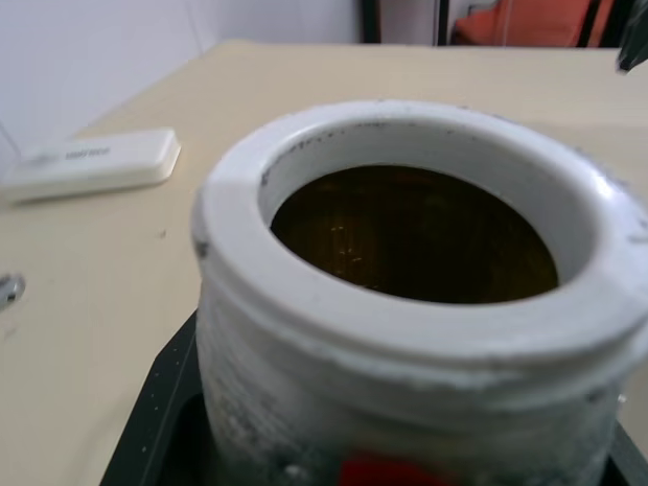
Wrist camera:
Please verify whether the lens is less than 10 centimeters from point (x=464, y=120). yes
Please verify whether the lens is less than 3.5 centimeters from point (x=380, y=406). no
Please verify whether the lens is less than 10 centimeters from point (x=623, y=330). yes
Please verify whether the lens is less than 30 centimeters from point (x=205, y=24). no
